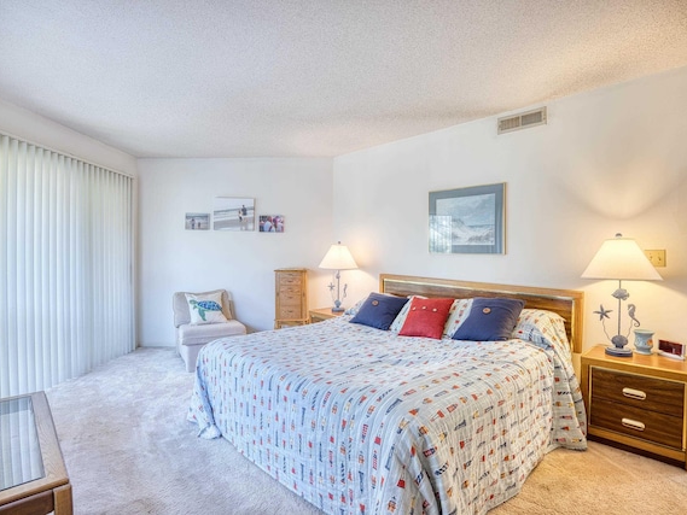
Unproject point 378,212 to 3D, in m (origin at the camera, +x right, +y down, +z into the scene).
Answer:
(0.41, -0.52, 4.38)

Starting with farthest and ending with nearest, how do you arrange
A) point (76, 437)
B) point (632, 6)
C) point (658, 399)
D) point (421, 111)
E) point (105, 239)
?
point (105, 239)
point (421, 111)
point (76, 437)
point (658, 399)
point (632, 6)

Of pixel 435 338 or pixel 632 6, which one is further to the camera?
pixel 435 338

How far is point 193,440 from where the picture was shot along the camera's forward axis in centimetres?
257

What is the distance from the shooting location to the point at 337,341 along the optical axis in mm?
2769

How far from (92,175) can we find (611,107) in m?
4.97

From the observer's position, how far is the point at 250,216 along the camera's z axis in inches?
198

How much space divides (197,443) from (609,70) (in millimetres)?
3747

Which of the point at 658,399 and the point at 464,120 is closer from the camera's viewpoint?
the point at 658,399

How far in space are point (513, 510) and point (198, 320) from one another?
3.73m

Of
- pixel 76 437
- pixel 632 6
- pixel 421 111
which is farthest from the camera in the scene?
pixel 421 111

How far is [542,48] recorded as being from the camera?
2205mm

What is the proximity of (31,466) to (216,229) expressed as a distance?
3.76 m

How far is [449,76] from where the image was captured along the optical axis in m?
2.58

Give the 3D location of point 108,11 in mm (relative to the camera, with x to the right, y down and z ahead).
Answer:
(-1178, -1234, 1894)

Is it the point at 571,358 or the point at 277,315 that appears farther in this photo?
the point at 277,315

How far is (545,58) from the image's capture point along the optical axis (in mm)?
2323

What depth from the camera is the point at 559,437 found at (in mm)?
2420

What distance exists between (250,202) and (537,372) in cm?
395

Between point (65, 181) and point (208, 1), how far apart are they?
291cm

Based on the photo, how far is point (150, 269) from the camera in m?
5.09

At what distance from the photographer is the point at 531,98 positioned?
2.95 meters

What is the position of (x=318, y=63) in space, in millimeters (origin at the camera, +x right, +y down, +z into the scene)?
(-162, -1253, 2413)
